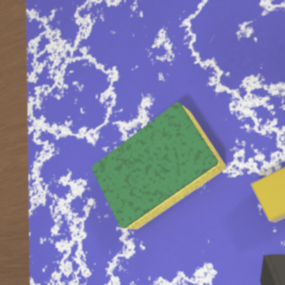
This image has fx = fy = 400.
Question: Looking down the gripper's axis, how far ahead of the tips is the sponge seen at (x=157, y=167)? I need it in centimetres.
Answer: 23.3 cm.

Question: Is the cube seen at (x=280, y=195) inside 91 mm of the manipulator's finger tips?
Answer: Nope.

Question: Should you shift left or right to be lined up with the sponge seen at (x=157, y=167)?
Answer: Right.

